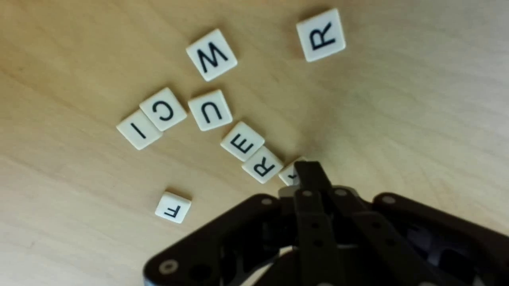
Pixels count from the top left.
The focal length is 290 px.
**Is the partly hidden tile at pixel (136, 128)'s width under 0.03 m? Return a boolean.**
true

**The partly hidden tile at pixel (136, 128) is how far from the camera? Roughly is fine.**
Its depth is about 6 in.

